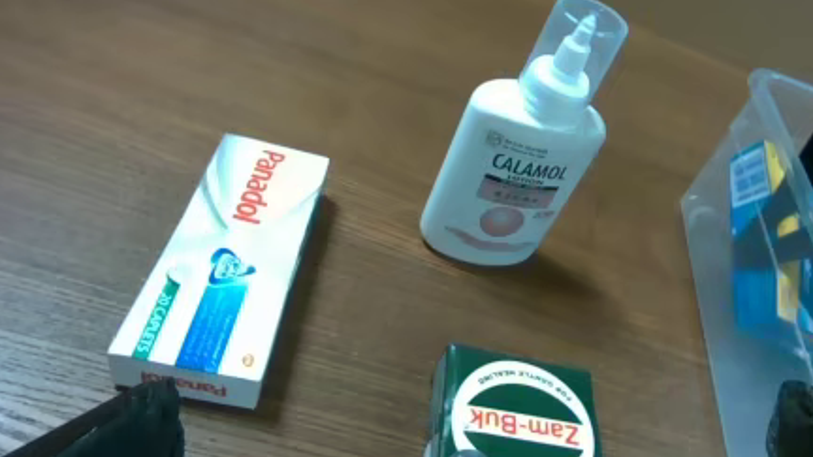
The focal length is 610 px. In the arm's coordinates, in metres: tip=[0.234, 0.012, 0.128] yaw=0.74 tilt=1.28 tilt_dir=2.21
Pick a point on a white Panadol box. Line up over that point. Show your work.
White Panadol box: pixel (196, 337)
Spot straight below the gripper: below the image
Gap right in the image ≈ -0.064 m
Gap up in the image ≈ 0.074 m
Image right, in the arm's axes = (cos(yaw), sin(yaw)) = (cos(0.74), sin(0.74)) = (0.738, 0.674)
Image up, in the arm's axes = (-sin(yaw), cos(yaw)) = (-0.674, 0.738)
Move = gap right · image right + gap up · image up = -0.064 · (0.738, 0.674) + 0.074 · (-0.674, 0.738) = (-0.097, 0.011) m
New position = tip + move = (0.234, 0.012) + (-0.097, 0.011) = (0.137, 0.023) m
Distance to move = √((-0.097)² + 0.011²) = 0.098 m
Already lined up (within 0.02 m)? 0.098 ≥ 0.02, so no
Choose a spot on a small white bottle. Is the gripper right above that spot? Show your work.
Small white bottle: pixel (529, 136)
Spot straight below the gripper: below the image
Gap right in the image ≈ 0.040 m
Gap up in the image ≈ 0.153 m
Image right, in the arm's axes = (cos(yaw), sin(yaw)) = (cos(0.74), sin(0.74)) = (0.738, 0.674)
Image up, in the arm's axes = (-sin(yaw), cos(yaw)) = (-0.674, 0.738)
Move = gap right · image right + gap up · image up = 0.040 · (0.738, 0.674) + 0.153 · (-0.674, 0.738) = (-0.074, 0.140) m
New position = tip + move = (0.234, 0.012) + (-0.074, 0.140) = (0.160, 0.152) m
Distance to move = √((-0.074)² + 0.140²) = 0.158 m
Lined up (within 0.02 m)? 0.158 ≥ 0.02, so no
